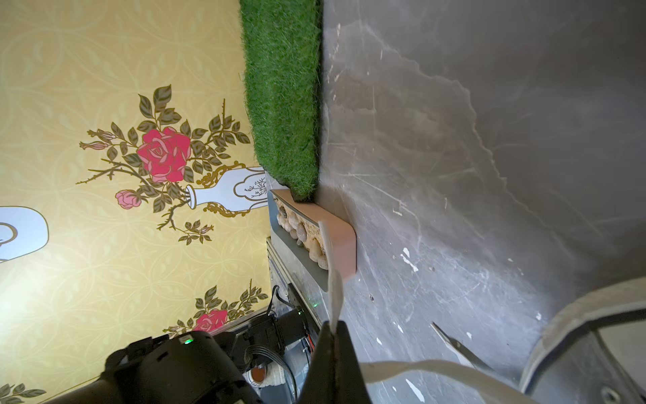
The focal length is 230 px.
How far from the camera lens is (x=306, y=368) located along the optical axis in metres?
0.510

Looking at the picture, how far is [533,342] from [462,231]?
7.9 cm

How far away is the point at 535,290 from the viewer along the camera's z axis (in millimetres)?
148

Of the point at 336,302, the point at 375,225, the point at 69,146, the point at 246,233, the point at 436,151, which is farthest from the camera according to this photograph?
the point at 246,233

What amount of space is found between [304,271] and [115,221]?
476mm

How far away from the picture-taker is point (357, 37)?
245mm

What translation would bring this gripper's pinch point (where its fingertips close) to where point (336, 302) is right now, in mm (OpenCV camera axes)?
(3, -4, 20)

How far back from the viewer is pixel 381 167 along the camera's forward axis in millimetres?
247

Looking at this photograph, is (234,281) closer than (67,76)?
No

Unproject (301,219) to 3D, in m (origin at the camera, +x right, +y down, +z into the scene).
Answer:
(-0.047, 0.025, 0.375)

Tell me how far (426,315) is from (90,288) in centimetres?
77.9

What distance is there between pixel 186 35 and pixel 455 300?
2.212 feet

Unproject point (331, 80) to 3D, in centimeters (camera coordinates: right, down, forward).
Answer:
(0.3, -14.9, 29.6)

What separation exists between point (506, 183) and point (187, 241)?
73.6 cm

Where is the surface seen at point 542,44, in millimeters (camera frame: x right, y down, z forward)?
(118, -82, 126)

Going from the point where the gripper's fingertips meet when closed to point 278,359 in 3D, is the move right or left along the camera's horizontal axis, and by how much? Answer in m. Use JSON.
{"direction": "left", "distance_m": 0.110}

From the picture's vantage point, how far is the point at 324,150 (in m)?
0.342

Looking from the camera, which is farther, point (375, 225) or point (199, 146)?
point (199, 146)

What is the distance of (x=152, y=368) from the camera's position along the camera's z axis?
0.143m

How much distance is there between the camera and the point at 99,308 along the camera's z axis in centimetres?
59.0

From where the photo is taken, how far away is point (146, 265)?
0.616 meters

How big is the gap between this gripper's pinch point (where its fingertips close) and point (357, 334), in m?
0.298

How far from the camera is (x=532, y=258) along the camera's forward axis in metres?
0.146

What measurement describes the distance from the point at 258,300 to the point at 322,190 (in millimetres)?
674

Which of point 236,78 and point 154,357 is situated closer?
point 154,357

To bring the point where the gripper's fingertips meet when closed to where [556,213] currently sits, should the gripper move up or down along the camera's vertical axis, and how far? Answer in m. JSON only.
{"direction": "up", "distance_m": 0.045}

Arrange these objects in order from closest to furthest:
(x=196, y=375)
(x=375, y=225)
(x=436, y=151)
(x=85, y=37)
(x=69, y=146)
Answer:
(x=196, y=375) < (x=436, y=151) < (x=375, y=225) < (x=85, y=37) < (x=69, y=146)
